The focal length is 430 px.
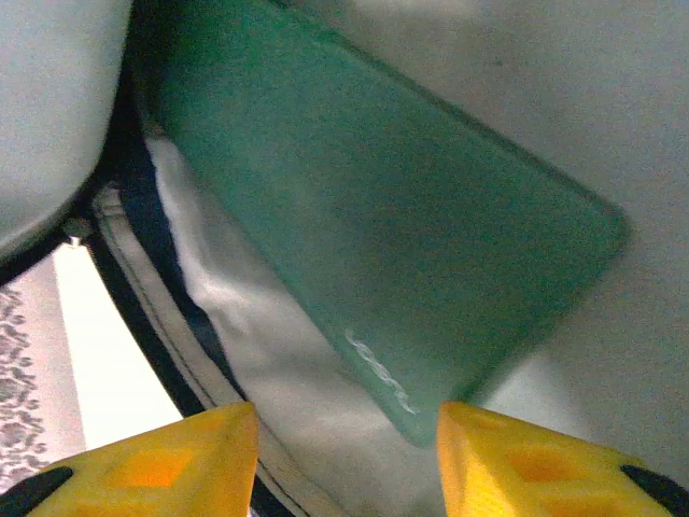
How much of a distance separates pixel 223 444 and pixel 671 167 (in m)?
0.095

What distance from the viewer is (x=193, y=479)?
61 mm

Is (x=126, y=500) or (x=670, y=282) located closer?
(x=126, y=500)

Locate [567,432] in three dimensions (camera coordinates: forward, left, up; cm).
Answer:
(10.1, -5.4, -4.1)

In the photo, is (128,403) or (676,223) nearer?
(676,223)

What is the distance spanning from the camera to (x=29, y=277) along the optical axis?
0.603 metres

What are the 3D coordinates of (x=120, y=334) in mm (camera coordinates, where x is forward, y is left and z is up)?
(418, 224, -71)

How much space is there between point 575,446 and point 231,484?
0.193 feet

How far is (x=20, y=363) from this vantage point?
0.577 metres

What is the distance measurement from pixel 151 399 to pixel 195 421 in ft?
1.135

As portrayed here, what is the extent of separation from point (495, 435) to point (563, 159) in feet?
0.191

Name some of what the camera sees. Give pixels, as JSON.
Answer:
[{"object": "flat translucent green plastic slab", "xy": [377, 237]}]

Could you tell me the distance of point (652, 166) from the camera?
0.080 m

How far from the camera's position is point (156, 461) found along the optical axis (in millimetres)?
71

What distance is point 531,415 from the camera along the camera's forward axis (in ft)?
0.346

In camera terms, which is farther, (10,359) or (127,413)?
(10,359)

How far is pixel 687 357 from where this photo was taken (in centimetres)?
8.3

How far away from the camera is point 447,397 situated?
0.102 m
